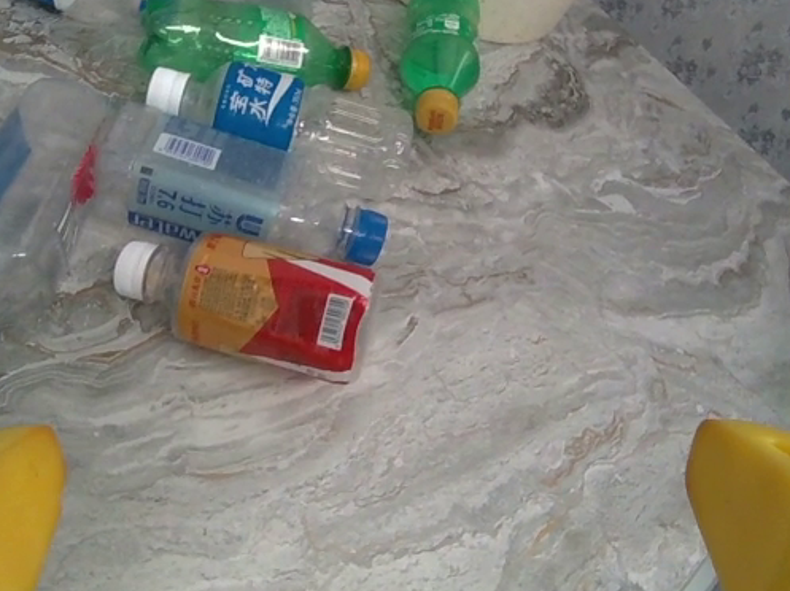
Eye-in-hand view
How should the jaws travel relative to themselves to get to the green label at 449,24, in inches? Roughly is fine.
Answer: 2 right / 0 up / 17 forward
In a straight line, how far is the white cap at 135,256 from the fingertips, in inches? Roughly is fine. Digits only.
Answer: 10
how far do the fingers have to go forward to get to the green bottle at 439,69
Give it in inches. Roughly is fine. Digits only.
Answer: 15
